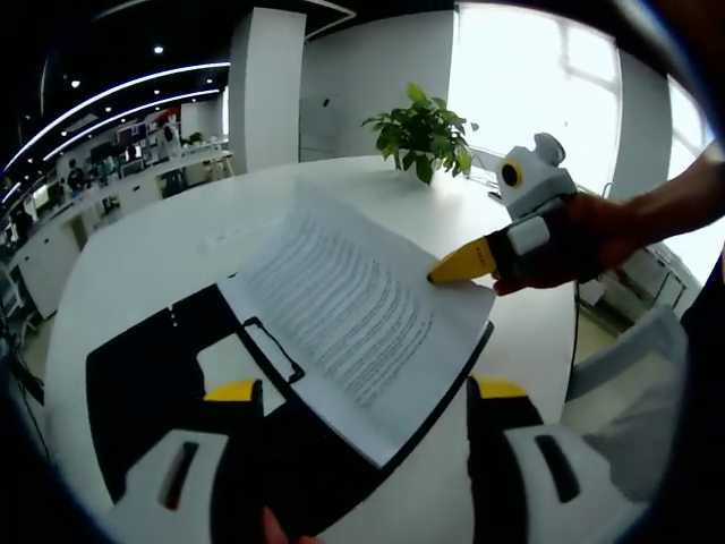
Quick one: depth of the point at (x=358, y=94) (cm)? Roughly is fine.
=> It's about 234 centimeters away.
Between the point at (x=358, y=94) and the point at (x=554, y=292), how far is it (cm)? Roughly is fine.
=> Looks like 302 centimeters.
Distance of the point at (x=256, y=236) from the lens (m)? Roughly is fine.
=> About 0.42 meters from the camera.
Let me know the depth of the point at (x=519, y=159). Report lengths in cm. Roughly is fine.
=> Somewhere near 17 centimeters.
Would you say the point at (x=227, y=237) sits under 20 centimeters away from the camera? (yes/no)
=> No
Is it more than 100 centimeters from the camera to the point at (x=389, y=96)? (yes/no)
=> Yes
